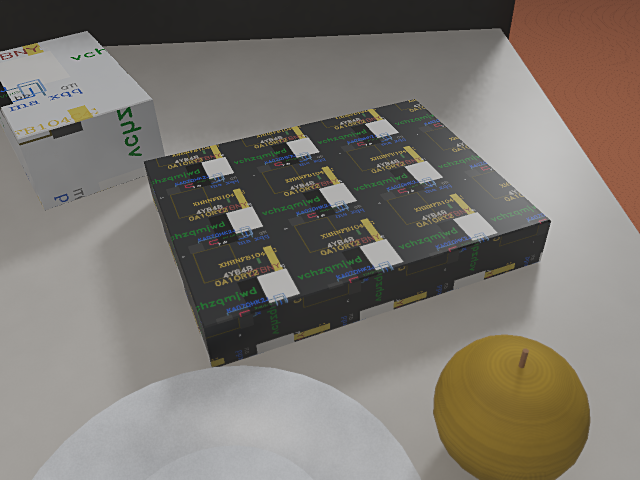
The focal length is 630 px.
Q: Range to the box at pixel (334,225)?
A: Approximately 0.395 metres.
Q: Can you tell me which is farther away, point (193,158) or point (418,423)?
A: Point (193,158), by depth.
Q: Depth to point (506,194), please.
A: The depth is 0.415 metres.
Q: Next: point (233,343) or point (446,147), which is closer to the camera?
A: I'd say point (233,343).
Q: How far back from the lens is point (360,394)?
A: About 0.342 metres from the camera.
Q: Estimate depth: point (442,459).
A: The camera is 0.311 metres from point (442,459).
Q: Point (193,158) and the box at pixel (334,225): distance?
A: Approximately 0.128 metres.
